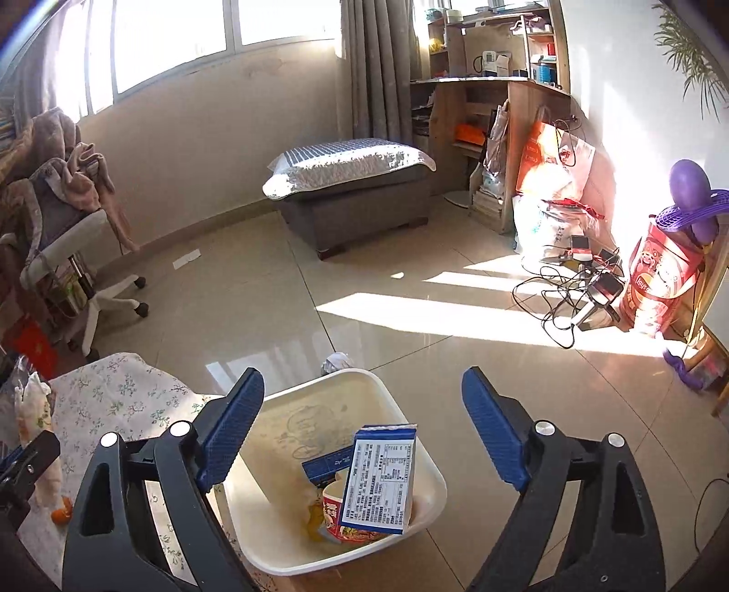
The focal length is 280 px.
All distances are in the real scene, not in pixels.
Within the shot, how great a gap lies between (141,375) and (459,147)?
1.74 meters

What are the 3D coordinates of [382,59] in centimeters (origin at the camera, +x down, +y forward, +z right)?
(-129.8, 111.7, 9.8)

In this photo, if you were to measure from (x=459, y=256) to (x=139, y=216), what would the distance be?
6.046 ft

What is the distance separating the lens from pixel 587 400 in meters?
0.49

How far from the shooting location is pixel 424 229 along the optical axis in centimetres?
122.6

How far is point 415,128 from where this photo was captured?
1432 mm

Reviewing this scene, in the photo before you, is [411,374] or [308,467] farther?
[411,374]

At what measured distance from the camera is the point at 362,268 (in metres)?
1.02

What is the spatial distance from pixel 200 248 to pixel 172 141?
2.261ft

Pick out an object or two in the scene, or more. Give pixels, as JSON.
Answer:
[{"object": "cream square plastic bin", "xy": [401, 410]}, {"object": "small crumpled paper ball", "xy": [337, 362]}, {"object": "red paper cup", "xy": [337, 510]}, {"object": "blue-and-white printed carton", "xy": [381, 483]}]

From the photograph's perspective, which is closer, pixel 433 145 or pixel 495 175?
pixel 495 175

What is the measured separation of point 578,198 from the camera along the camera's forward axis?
83.2 centimetres

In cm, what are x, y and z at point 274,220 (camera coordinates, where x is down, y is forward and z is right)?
(-43.9, 149.7, -51.4)

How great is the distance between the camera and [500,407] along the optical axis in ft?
0.27

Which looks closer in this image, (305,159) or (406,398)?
(406,398)

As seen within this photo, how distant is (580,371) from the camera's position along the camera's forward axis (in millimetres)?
559

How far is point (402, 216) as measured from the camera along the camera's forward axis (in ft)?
3.80

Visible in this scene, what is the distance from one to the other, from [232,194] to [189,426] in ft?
5.78
